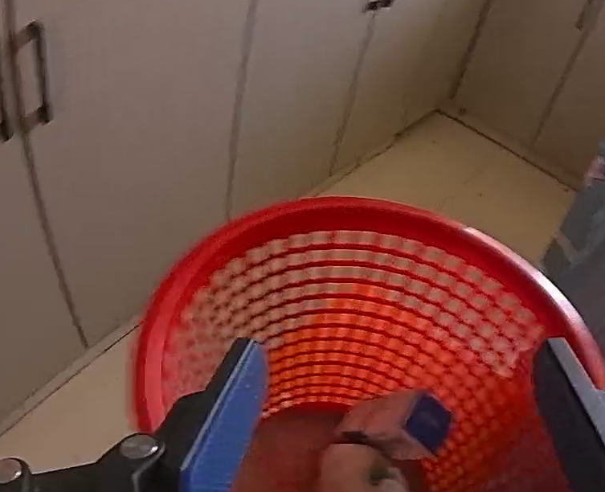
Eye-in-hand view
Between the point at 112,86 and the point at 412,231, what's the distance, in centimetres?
roughly 49.4 centimetres
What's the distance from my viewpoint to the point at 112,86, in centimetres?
Looks like 59.1 centimetres.
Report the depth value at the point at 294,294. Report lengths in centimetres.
Estimated at 27.1 centimetres.
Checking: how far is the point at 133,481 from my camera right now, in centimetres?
Estimated at 7.2 centimetres.
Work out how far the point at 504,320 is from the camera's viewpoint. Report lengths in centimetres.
Estimated at 24.6 centimetres.
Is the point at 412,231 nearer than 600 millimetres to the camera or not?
Yes
